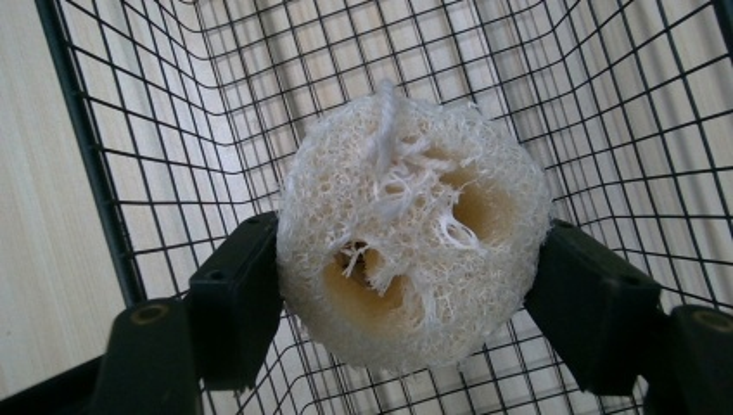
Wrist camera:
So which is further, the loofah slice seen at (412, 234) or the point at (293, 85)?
point at (293, 85)
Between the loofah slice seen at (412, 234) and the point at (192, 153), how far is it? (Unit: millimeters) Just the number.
135
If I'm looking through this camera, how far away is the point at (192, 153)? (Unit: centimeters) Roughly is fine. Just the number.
17
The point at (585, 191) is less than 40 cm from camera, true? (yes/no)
yes
